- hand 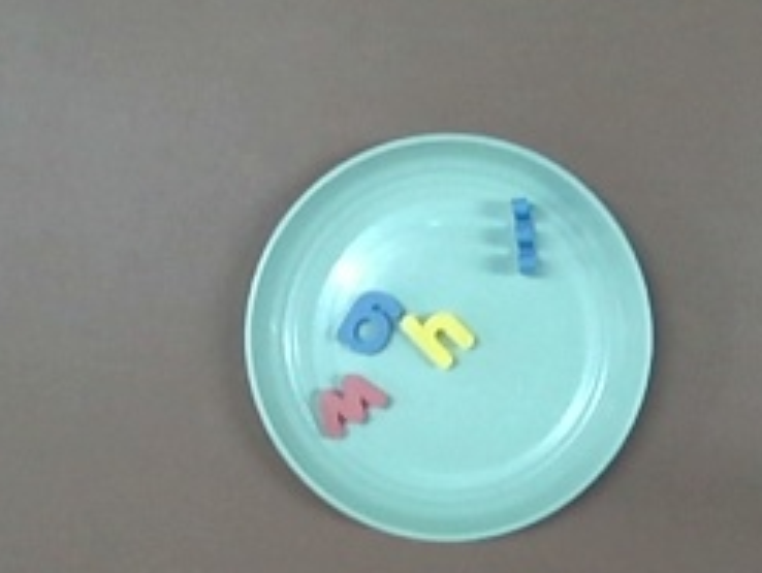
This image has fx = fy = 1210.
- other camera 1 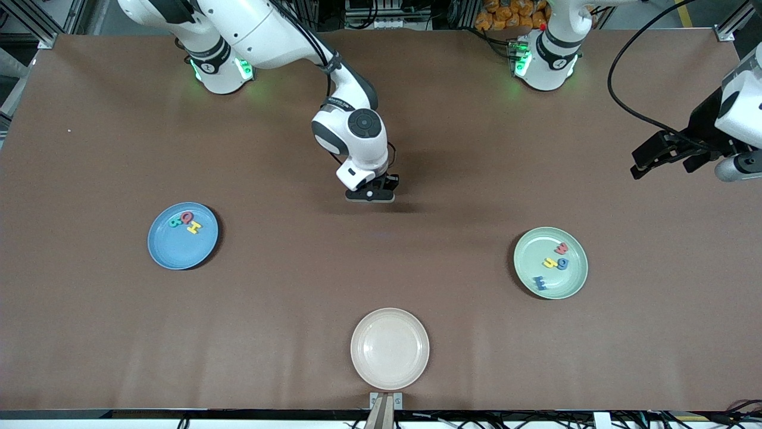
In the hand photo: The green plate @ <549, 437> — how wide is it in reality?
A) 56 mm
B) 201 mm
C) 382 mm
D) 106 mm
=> B
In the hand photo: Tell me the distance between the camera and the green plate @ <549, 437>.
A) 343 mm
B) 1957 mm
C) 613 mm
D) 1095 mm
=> C
